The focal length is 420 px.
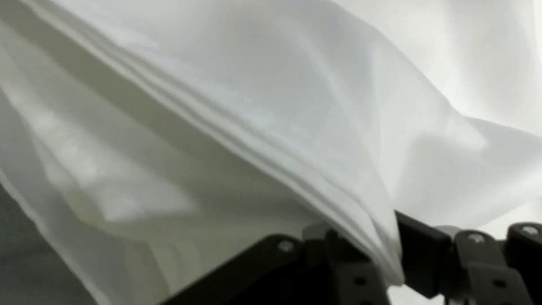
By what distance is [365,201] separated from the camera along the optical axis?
0.439 feet

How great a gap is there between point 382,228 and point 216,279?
2.27 inches

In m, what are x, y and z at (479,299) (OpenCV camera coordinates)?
(0.045, 0.032, 0.088)

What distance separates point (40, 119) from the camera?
0.170 meters

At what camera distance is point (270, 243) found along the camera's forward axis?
11.9cm

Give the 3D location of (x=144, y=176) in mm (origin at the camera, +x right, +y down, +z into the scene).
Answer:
(-52, 10, 170)

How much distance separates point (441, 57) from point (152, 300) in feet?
0.709

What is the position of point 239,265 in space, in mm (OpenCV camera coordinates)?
(-8, 30, 109)

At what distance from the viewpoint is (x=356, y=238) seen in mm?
124

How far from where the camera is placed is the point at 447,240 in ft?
0.399

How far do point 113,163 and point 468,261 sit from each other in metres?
0.134

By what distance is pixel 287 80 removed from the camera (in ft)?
0.531

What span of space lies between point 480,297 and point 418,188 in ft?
0.379

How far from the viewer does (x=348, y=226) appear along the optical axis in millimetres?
133

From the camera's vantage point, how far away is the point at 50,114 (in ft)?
0.558

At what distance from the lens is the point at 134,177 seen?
17.0cm
